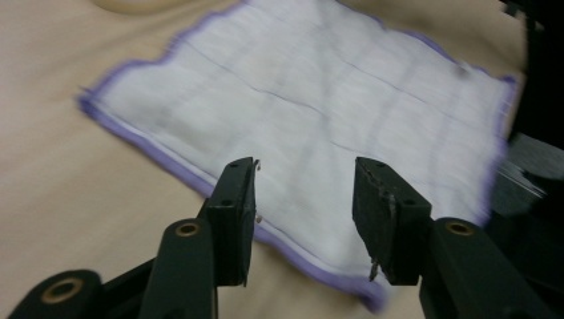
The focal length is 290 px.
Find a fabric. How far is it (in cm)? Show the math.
Location: (298, 88)
Edges: (197, 25), (472, 221)
Size in pixels = √((472 - 197)² + (221 - 25)²) = 338 px
Real size ≈ 25.0 cm
Distance from the camera = focal length · real size / size in pixels = 290 · 25.0 / 338 = 21.4 cm
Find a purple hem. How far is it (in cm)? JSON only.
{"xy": [357, 286], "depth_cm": 14.1}
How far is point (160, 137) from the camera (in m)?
0.17
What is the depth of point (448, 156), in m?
0.21
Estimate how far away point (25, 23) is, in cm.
20.1
